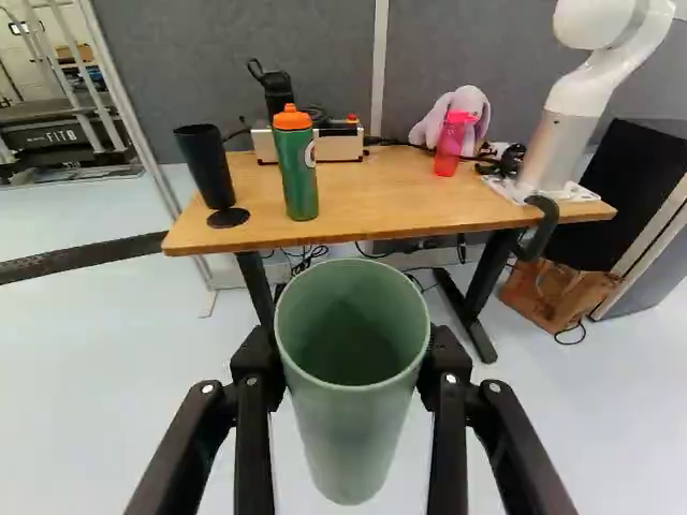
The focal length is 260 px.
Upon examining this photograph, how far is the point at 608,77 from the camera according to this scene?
1.671 ft

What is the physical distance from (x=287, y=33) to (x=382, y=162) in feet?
1.65

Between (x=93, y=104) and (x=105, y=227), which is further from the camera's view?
(x=93, y=104)

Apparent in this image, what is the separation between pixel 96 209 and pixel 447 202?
2.71 metres

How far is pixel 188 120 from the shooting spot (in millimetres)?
905

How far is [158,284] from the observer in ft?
4.53

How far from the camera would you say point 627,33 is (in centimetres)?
45.5

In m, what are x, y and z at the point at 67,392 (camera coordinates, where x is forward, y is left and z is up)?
(0.935, 1.096, -0.478)

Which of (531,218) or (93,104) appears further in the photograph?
(93,104)

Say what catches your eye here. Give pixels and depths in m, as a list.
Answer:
- wooden table [376, 205]: 0.643 m

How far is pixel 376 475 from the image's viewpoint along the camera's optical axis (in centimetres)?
15.6

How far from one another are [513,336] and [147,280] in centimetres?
191.9

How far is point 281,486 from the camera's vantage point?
745 millimetres

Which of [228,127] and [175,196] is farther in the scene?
[175,196]

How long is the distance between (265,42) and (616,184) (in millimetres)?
1419

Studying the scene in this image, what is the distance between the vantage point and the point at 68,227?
1813 mm

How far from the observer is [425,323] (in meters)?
0.12

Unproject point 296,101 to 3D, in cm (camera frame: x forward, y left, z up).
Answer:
(92.9, 20.6, 60.9)
